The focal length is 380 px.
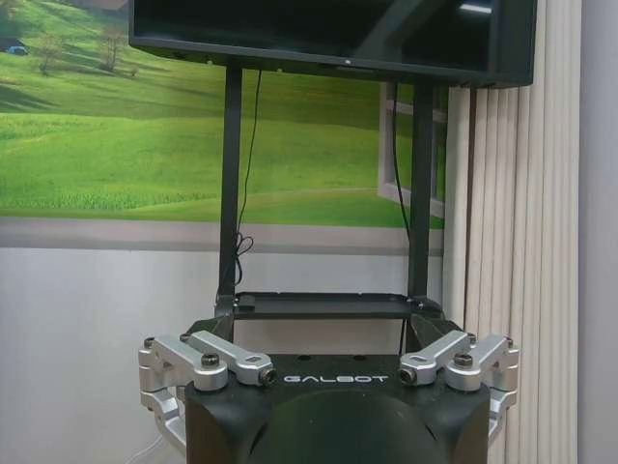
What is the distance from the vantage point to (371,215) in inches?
44.24

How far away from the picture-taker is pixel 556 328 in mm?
1037

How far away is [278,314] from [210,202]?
1.420ft

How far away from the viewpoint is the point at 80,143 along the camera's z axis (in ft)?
3.39

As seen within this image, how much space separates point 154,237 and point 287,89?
0.57m

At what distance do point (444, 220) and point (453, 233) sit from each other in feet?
0.27

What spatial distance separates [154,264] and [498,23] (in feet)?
3.58

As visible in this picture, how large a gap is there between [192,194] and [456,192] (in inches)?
28.81

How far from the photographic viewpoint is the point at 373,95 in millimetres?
1115

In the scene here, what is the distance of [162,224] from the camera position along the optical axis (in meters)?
1.06

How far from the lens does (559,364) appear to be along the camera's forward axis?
1039 mm

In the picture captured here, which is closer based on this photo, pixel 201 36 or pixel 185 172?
pixel 201 36

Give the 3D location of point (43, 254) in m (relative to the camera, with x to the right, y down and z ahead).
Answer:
(-0.717, 0.051, 1.030)

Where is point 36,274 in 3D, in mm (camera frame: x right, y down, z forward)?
(-738, 104, 1029)

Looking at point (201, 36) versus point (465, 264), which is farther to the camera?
point (465, 264)

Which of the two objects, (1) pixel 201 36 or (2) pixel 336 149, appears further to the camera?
(2) pixel 336 149

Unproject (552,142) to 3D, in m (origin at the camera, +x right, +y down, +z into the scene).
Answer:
(0.683, -0.258, 1.031)

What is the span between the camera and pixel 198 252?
3.525 feet

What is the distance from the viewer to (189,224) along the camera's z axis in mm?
1070

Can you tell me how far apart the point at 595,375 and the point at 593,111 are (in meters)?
0.73

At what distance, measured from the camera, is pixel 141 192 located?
41.47 inches
